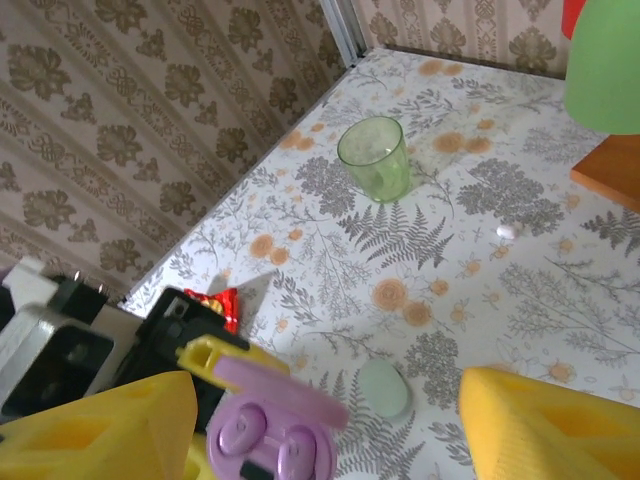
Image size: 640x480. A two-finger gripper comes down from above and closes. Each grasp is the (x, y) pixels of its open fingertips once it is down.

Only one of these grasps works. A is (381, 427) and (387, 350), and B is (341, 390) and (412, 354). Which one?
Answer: A

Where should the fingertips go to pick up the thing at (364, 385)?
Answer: [[357, 402], [410, 370]]

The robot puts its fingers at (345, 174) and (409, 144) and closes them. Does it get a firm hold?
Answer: Yes

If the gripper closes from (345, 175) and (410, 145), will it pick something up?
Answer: Yes

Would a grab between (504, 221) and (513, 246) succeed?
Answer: Yes

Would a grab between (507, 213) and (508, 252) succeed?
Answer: Yes

